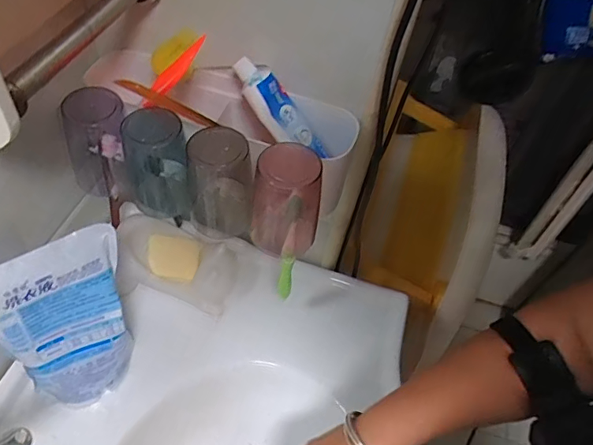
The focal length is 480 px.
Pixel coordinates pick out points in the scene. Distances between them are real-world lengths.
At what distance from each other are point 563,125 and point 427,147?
1.212 feet

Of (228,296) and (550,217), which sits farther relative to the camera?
(550,217)

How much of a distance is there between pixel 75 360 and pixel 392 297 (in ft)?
1.280

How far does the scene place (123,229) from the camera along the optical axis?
0.558m

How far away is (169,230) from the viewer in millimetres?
598

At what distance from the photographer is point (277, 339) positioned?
1.961 feet

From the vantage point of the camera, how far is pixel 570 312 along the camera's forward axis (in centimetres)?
38.4

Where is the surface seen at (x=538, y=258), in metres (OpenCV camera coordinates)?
(0.668, 0.099, 1.367)

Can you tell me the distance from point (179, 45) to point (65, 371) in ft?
1.091

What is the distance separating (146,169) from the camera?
0.462m

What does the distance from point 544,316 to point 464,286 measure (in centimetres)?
36.2

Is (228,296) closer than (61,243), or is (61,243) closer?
(61,243)

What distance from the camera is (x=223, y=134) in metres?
0.412

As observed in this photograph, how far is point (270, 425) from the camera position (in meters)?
0.585

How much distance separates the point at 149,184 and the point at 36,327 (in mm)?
169

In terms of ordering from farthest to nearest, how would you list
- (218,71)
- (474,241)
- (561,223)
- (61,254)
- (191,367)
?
(561,223), (474,241), (191,367), (218,71), (61,254)

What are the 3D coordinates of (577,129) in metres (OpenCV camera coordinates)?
(0.630, -0.209, 1.113)

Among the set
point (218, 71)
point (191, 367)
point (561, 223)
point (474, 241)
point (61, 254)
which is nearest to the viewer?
point (61, 254)

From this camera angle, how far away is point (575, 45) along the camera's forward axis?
931 mm

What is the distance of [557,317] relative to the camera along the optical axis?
0.396m

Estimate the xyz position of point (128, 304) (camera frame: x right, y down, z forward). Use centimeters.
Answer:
(-20.3, 9.9, 56.3)

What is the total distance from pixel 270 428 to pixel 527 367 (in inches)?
12.47

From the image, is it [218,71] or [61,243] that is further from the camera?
[218,71]
